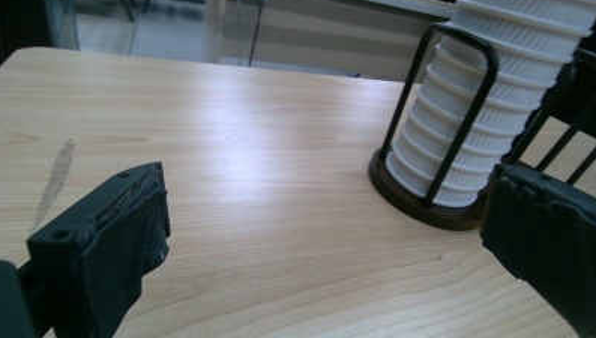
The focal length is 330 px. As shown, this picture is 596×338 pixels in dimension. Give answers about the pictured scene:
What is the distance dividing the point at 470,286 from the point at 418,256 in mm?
35

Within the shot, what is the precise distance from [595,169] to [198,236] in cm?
50.2

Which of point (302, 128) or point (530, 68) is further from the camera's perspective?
point (302, 128)

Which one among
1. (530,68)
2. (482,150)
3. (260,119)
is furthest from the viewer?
(260,119)

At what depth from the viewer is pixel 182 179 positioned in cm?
22.9

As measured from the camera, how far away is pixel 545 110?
0.231 metres

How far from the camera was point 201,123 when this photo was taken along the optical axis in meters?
0.298

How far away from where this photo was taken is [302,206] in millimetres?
234

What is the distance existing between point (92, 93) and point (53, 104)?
0.037 meters

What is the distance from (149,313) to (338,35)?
1.650 m

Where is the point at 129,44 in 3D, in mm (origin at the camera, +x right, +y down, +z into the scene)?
(-1194, -884, 2274)

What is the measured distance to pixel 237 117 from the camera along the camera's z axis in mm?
323

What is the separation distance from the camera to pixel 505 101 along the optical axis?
205 mm

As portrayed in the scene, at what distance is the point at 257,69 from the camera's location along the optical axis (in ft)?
1.489

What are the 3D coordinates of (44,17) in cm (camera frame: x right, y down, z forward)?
(-84.9, -50.8, 106.5)

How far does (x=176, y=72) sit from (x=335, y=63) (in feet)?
4.651

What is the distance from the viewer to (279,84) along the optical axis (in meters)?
0.425

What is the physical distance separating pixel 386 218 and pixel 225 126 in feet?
0.539

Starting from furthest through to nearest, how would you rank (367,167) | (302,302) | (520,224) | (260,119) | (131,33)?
(131,33), (260,119), (367,167), (302,302), (520,224)

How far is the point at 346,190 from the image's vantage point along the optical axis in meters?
0.262

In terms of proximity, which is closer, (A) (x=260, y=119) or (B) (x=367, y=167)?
(B) (x=367, y=167)

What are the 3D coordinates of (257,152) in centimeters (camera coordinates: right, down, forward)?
(-3.5, -1.4, 27.9)

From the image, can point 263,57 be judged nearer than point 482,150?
No
